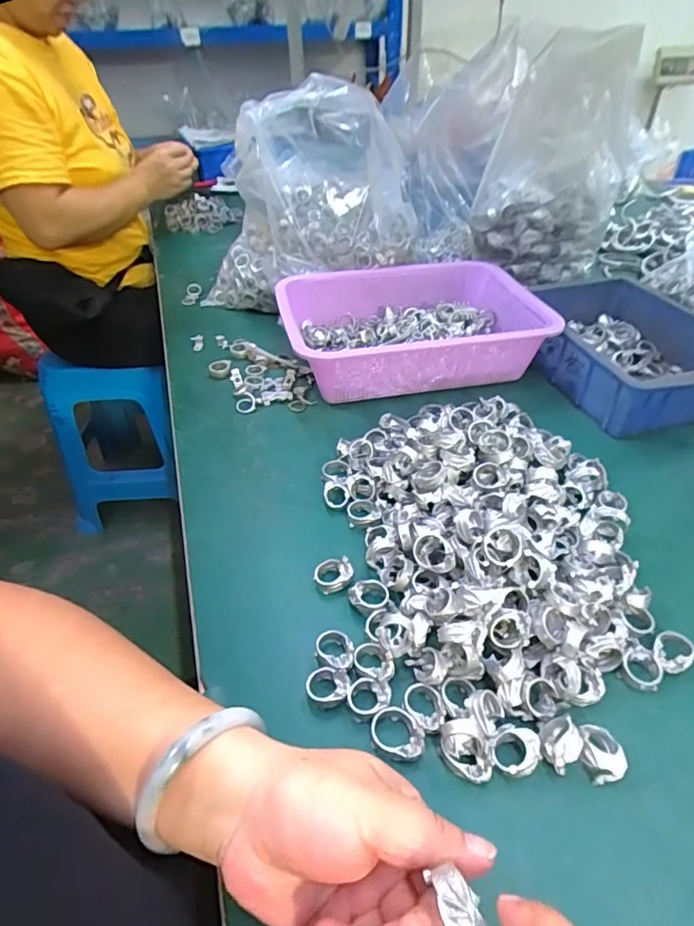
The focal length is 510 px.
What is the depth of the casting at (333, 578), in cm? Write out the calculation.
Endpoints: (312, 576), (353, 576)
Real size: about 3.1 cm
Size in the image = 353 - 312 = 41 px
Distance = focal length * real size / size in the image = 510 * 3.1 / 41 = 38.6 cm
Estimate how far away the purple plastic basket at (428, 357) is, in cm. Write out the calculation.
Endpoints: (291, 346), (561, 315)
Real size: about 33.5 cm
Size in the image = sqrt((561 - 291)^2 + (346 - 315)^2) = 272 px
Distance = focal length * real size / size in the image = 510 * 33.5 / 272 = 62.8 cm
